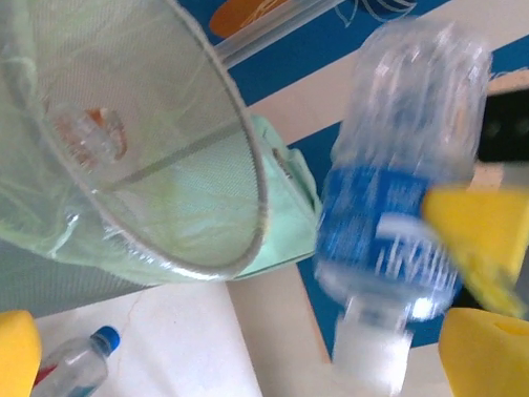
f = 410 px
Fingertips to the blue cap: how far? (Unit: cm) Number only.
42.9
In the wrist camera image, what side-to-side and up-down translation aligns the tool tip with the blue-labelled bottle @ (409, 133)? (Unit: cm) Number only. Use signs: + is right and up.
(+7.4, +1.3)
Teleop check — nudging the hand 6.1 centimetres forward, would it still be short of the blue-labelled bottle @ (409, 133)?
Yes
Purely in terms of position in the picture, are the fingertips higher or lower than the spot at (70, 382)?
Higher
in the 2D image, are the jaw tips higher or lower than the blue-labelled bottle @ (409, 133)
Lower
